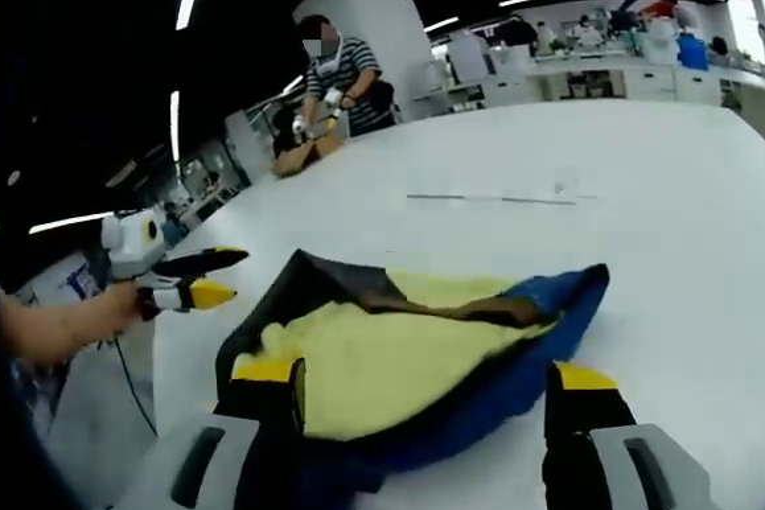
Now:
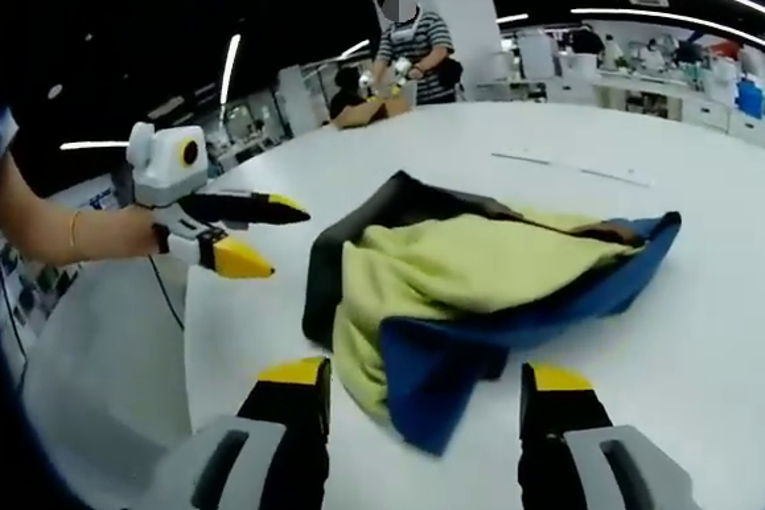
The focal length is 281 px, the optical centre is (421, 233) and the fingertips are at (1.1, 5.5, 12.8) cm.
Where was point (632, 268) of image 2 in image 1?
[544, 348]
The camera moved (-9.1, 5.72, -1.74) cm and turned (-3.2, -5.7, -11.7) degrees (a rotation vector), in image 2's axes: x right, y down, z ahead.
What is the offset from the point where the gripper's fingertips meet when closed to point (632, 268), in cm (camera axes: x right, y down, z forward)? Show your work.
Same point in image 1: (544, 348)
Lens distortion: too large to triangulate
Depth by eye ≈ 17.2 cm
Right of the camera ≈ 16.4 cm
Down from the camera ≈ 2.7 cm
Offset = (right, down, depth) - fingertips = (16.4, 2.7, 17.2) - (1.1, 5.5, 12.8) = (15.3, -2.8, 4.4) cm
If I closed now, would that point be between the fingertips? no
